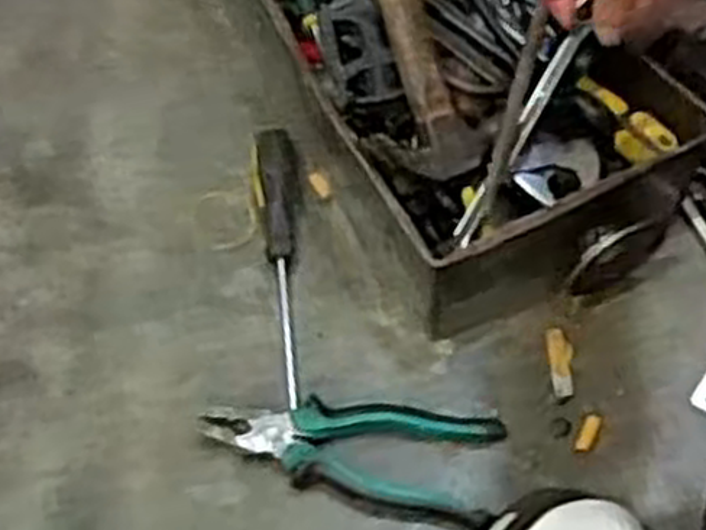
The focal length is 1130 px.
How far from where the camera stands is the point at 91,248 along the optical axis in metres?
0.811

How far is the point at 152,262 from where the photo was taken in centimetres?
80.8

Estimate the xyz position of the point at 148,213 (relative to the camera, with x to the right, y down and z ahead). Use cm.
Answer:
(-15.0, -3.8, 82.7)

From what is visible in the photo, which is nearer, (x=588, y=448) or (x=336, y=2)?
(x=588, y=448)

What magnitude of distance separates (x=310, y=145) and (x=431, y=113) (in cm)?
14.1

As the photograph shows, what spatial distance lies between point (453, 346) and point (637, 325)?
0.416ft

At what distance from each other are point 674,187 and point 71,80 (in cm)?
46.5

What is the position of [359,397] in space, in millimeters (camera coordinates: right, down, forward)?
(4, 87, 752)

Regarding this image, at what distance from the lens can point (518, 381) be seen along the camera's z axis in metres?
0.760

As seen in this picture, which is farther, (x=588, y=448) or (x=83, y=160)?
(x=83, y=160)

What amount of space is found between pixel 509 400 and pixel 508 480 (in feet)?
0.173

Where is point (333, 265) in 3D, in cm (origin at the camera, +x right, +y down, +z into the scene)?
(-1.4, 0.0, 80.8)

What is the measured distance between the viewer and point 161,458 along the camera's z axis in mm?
747

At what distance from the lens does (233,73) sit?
87.6cm

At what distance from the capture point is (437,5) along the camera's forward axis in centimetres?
77.4

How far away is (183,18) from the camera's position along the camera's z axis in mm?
911

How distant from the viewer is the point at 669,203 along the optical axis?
31.42 inches

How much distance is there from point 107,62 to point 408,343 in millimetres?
336

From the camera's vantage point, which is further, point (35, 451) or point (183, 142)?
point (183, 142)

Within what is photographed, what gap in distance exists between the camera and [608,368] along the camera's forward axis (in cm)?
76.6

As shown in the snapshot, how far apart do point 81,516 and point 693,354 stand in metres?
0.418
